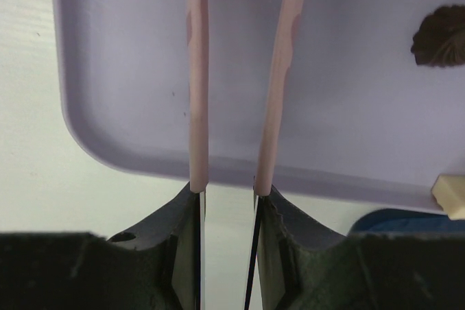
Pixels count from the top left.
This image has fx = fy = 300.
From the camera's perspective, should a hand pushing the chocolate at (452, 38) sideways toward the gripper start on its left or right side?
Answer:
Right.
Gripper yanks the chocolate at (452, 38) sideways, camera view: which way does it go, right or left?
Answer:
Left.
